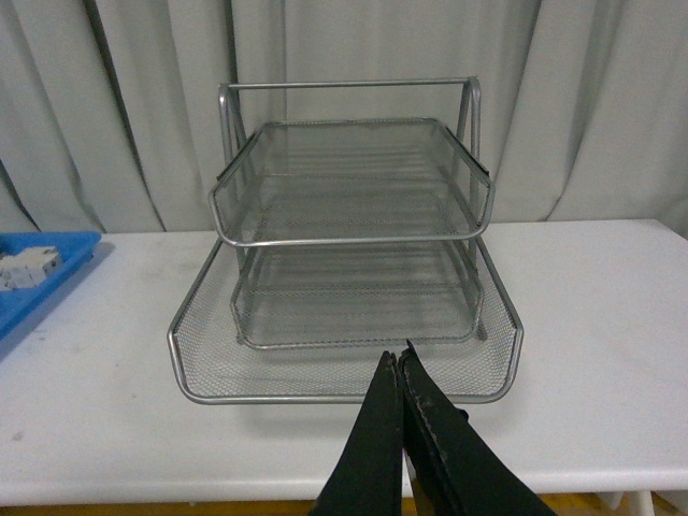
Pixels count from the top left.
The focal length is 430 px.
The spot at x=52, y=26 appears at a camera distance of 56.3 cm.
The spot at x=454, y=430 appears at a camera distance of 7.2 cm.
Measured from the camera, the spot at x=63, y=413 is 42.4 cm away.
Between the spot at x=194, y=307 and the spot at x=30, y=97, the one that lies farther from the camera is the spot at x=30, y=97.
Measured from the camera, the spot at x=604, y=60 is 59.8 cm away.
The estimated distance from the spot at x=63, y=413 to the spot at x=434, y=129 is 59.2 cm.
